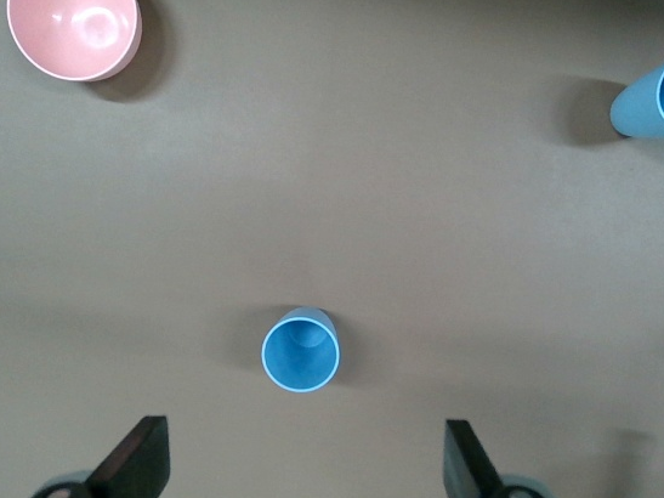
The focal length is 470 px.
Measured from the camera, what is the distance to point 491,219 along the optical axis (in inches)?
21.93

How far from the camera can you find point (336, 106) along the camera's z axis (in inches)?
21.68

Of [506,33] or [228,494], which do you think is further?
[228,494]

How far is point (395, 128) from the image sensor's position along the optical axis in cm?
55.1

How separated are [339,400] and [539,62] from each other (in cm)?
46.9

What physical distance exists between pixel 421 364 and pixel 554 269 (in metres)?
0.198

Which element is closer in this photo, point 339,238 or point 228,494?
point 339,238

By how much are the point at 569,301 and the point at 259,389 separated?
0.399m

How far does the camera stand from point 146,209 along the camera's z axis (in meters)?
0.571

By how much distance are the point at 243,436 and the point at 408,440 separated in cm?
21.1

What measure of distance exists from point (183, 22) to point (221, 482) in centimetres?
56.8

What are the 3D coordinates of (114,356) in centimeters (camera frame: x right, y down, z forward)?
(-27.3, 13.5, 59.1)

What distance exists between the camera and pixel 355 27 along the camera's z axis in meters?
0.542

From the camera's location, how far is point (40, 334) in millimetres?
591

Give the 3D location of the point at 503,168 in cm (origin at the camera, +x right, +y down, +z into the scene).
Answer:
(20.2, -9.5, 55.1)

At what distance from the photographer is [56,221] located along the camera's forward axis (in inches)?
22.67

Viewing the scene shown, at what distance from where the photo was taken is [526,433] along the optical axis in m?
0.582

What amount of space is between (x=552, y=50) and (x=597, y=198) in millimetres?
180

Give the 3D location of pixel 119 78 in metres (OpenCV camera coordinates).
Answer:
(-0.249, -0.200, 0.556)

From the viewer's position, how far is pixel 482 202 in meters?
0.555
